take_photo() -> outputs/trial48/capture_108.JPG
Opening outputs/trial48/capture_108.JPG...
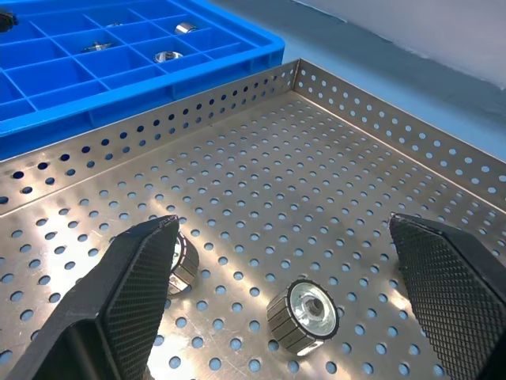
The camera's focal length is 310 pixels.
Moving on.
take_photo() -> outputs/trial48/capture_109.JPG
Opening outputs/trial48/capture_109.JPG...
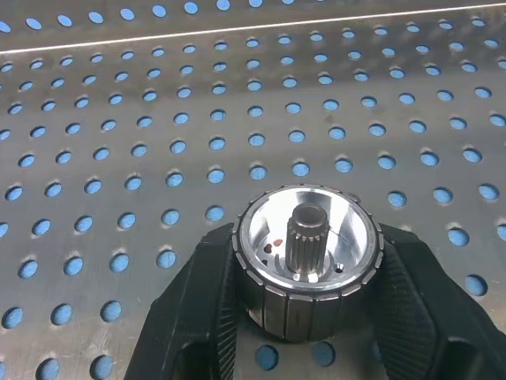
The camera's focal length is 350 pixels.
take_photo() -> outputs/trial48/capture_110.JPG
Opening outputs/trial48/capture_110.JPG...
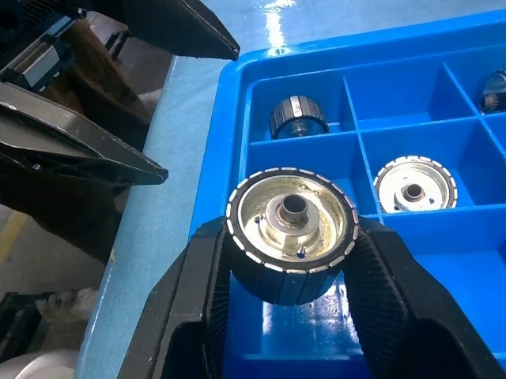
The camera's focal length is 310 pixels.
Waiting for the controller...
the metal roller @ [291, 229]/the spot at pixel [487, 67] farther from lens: The spot at pixel [487, 67]
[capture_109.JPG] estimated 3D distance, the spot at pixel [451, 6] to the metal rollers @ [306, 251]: 19.9 cm
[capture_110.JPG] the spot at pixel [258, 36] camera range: 33.1 cm
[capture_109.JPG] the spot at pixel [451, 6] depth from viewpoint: 19.9 cm
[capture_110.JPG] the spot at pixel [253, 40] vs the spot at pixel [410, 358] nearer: The spot at pixel [410, 358]
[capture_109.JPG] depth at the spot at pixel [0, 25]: 19.3 cm
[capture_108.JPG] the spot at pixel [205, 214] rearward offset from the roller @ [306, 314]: 8.4 cm
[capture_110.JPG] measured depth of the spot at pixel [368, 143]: 16.9 cm
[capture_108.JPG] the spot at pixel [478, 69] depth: 54.1 cm
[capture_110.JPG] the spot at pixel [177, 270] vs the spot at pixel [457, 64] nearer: The spot at pixel [177, 270]
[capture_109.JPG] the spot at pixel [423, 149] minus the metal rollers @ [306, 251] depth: 6.5 cm
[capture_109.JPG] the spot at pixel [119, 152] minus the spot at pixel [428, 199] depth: 2.3 cm
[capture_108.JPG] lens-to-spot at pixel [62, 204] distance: 24.8 cm
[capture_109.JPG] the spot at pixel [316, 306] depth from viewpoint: 7.7 cm
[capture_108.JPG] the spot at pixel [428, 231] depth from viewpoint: 8.2 cm
